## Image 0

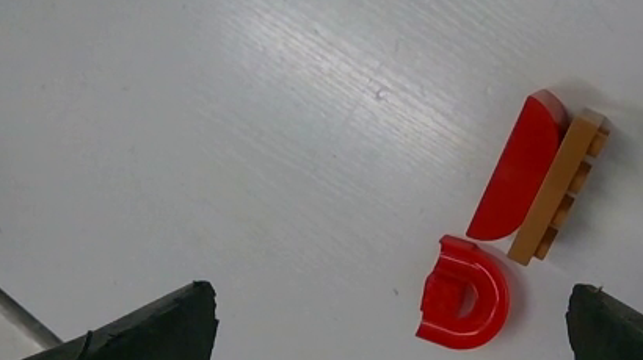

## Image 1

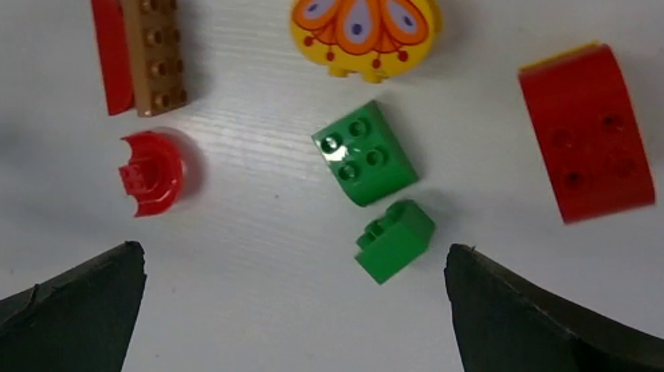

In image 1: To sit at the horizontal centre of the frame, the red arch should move right.
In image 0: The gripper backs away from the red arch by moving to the left.
